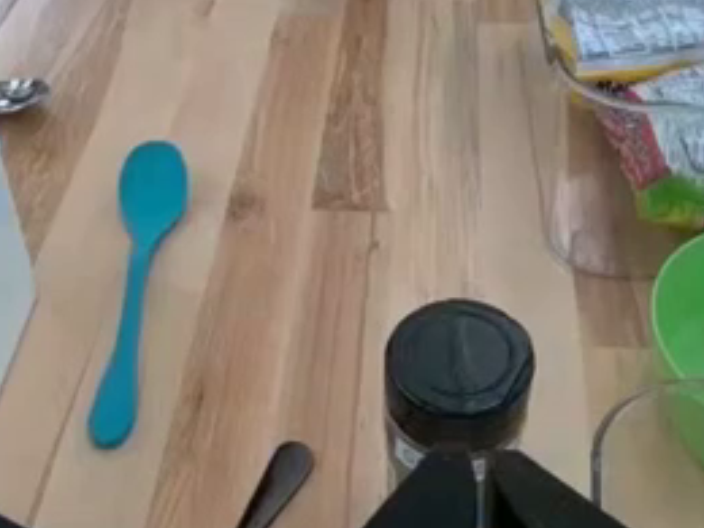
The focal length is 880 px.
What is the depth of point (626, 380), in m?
0.385
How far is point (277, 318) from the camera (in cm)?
40.8
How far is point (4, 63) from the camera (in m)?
0.542
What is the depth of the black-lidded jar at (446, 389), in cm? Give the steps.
True size ~ 4.1 cm
Edge pixels: (385, 393), (528, 385)
Apparent size = sqrt((528 - 385)**2 + (393 - 385)**2) = 143 px
Depth = focal length * true size / apparent size = 880 * 4.1 / 143 = 25.2 cm
